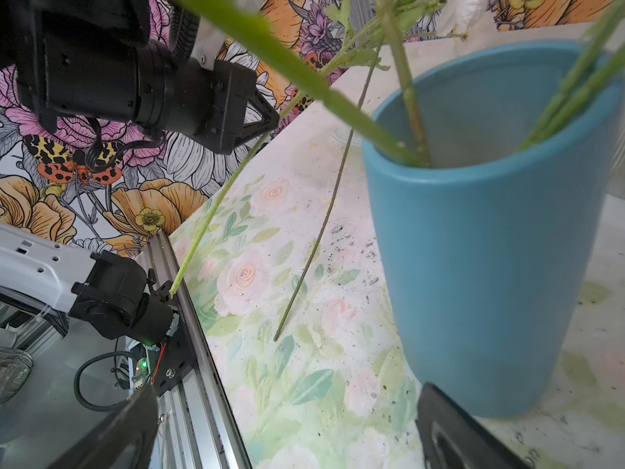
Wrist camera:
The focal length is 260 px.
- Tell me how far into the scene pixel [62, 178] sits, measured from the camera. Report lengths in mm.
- about 490 mm
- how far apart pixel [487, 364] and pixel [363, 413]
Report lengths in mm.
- about 139 mm
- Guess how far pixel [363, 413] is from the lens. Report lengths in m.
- about 0.240 m
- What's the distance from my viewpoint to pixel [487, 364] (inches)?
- about 5.7 in
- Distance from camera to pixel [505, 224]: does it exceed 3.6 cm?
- yes
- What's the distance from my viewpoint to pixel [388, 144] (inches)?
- about 3.2 in
